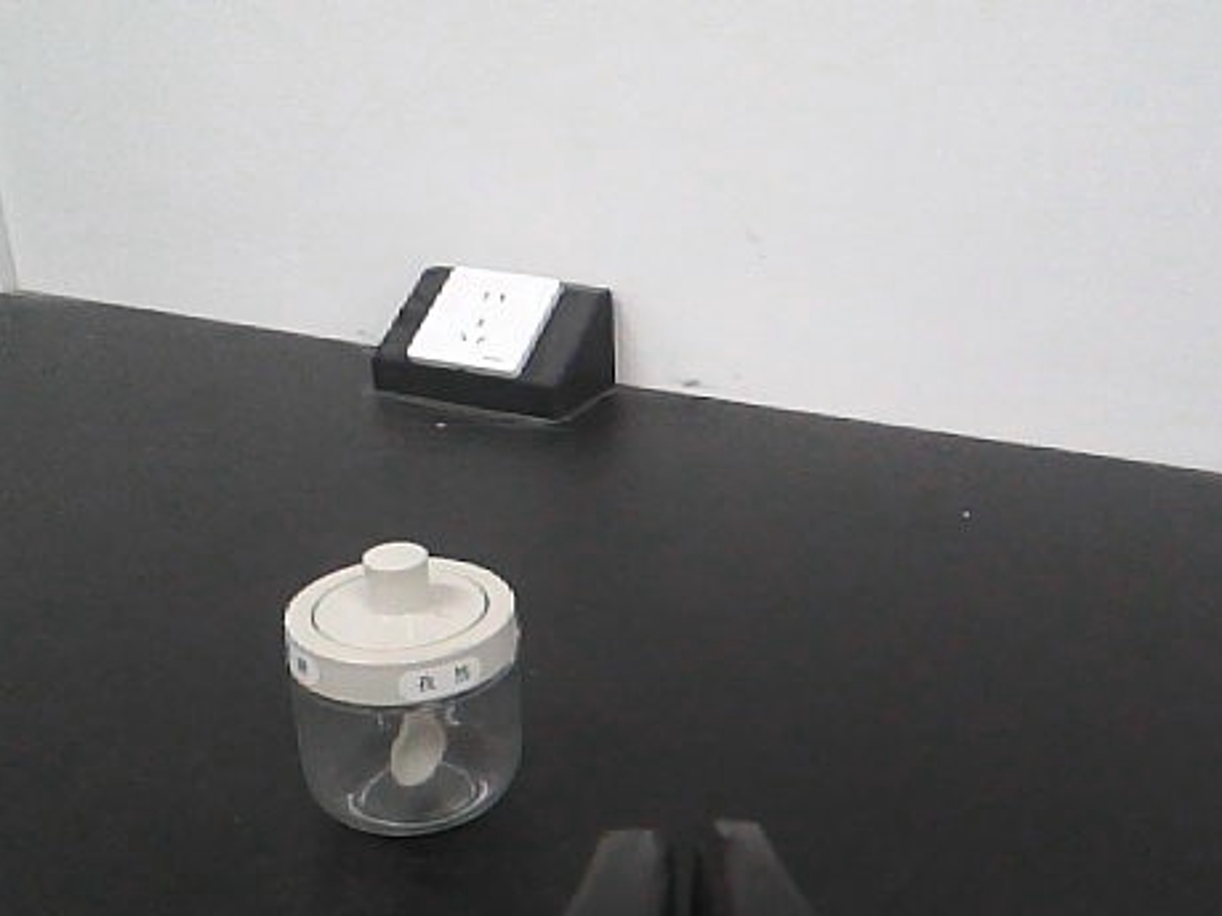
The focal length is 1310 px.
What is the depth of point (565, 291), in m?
0.90
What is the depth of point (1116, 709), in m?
0.56
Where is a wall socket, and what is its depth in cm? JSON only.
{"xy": [483, 326], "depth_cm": 89.1}
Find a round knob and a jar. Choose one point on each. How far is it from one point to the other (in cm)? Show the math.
Round knob: pixel (395, 571), depth ≈ 44.5 cm
Jar: pixel (400, 640), depth ≈ 44.0 cm
Gap across the image ≈ 2.4 cm
Depth gap = 44.5 − 44.0 = 0.5 cm
Distance = √(gap across the image² + depth gap²) = √(2.4² + 0.5²) = 2.5 cm
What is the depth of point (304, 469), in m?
0.78
